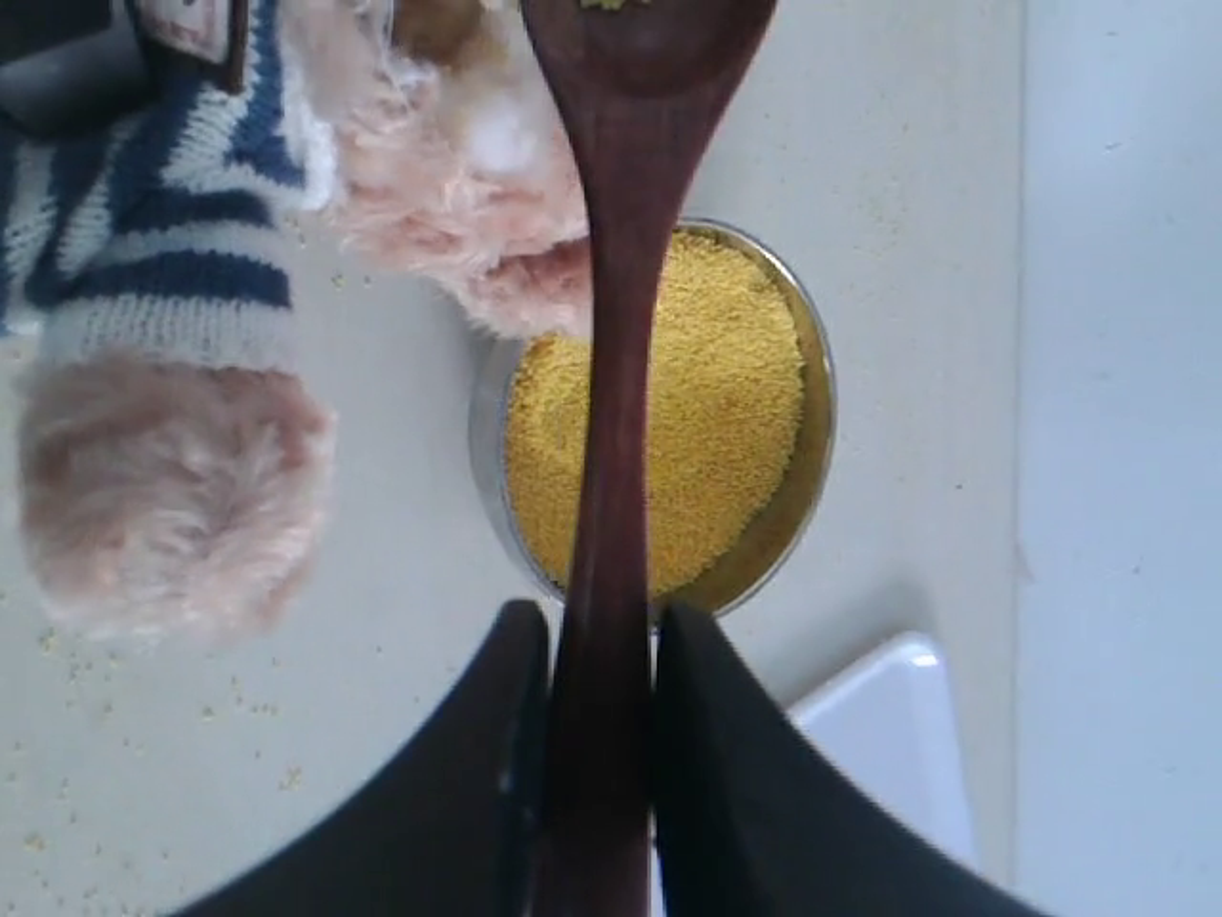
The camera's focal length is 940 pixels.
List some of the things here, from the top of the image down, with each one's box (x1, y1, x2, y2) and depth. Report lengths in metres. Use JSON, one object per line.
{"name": "pink plush toy", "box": [284, 0, 592, 336], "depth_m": 0.218}
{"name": "metal bowl", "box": [470, 218, 836, 615], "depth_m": 0.349}
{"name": "yellow grain", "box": [506, 231, 804, 598], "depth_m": 0.348}
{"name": "white plastic tray", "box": [790, 634, 978, 867], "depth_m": 0.484}

